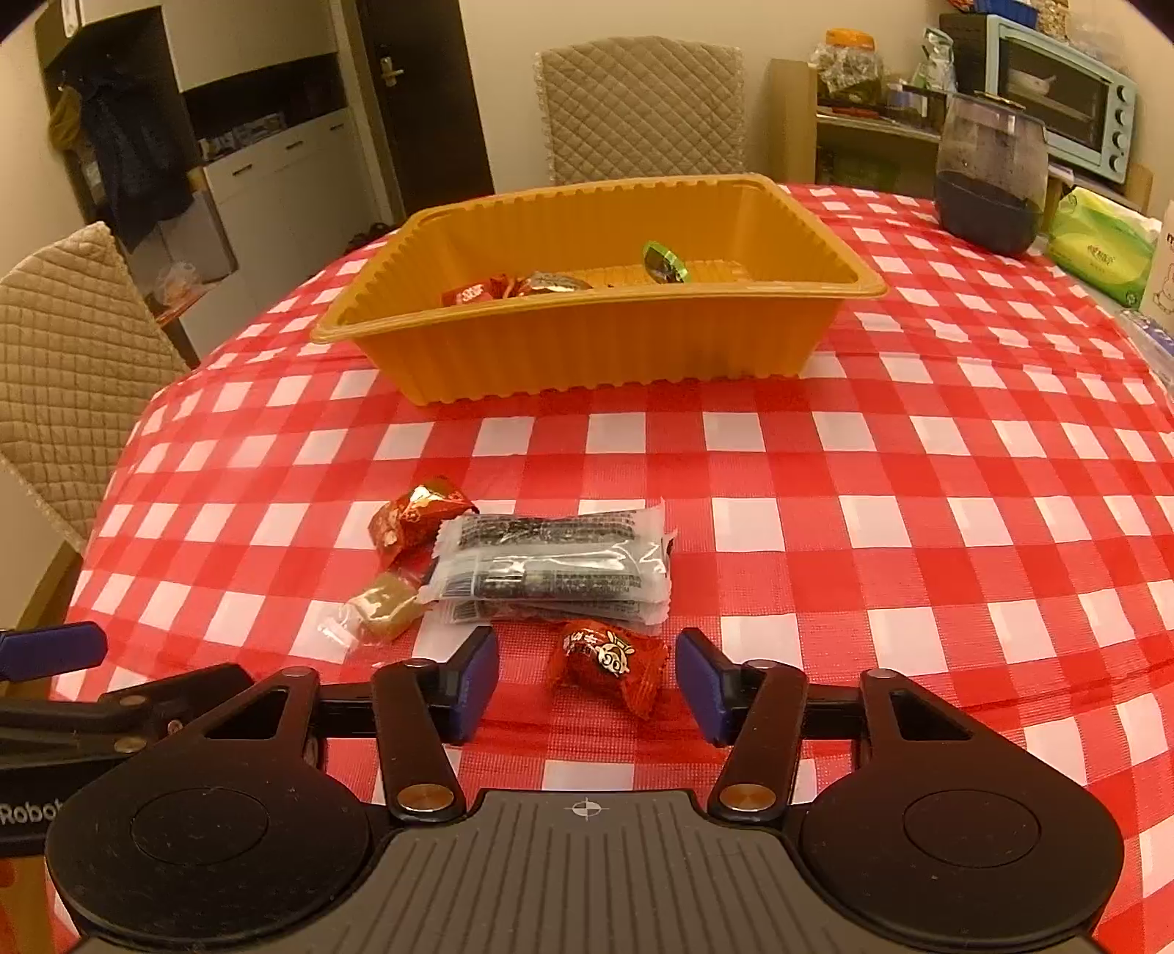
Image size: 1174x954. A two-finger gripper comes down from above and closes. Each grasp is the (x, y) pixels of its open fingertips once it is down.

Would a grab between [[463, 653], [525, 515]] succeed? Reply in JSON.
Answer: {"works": true}

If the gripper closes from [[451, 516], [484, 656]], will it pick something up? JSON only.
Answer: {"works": false, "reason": "finger_hits_object"}

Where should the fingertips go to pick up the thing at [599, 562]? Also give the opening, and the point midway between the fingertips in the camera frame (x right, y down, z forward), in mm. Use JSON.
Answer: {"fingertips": [[472, 682], [543, 496]], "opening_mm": 85, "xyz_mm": [-28, 27, 201]}

